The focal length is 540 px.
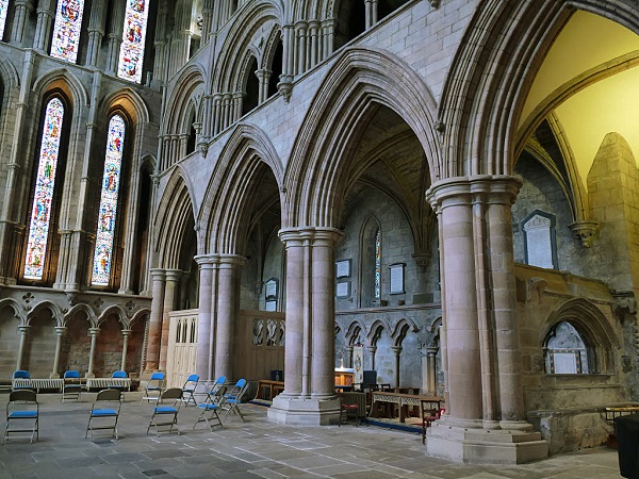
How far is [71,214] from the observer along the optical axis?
60.3ft

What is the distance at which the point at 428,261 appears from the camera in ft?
56.8

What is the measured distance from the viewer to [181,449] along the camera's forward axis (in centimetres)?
746

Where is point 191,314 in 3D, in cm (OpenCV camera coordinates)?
(-382, 224, 1597)

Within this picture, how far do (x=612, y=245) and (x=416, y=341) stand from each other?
674 centimetres

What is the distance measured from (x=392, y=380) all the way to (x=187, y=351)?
6.45 metres

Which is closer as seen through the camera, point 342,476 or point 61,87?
point 342,476

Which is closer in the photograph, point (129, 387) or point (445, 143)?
point (445, 143)

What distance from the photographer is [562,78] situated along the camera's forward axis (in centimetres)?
954

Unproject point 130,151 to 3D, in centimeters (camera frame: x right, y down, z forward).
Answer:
(-721, -335, 2045)

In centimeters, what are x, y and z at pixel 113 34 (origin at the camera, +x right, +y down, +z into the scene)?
(-788, -784, 2048)

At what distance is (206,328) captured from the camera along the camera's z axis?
14367 mm

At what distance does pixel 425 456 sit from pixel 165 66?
737 inches

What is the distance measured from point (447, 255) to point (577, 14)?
4.39 metres

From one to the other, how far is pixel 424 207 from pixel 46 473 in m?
13.6

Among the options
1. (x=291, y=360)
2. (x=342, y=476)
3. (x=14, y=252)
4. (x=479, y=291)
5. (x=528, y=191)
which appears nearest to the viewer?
(x=342, y=476)

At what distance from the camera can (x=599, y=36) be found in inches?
358

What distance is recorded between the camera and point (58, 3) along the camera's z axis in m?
19.8

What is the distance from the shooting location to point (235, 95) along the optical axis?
52.5 ft

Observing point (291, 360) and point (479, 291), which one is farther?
point (291, 360)

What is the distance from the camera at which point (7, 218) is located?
16.9 m

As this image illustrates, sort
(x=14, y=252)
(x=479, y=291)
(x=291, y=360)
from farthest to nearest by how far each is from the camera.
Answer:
(x=14, y=252) > (x=291, y=360) > (x=479, y=291)

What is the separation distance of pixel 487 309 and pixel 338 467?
9.88 ft
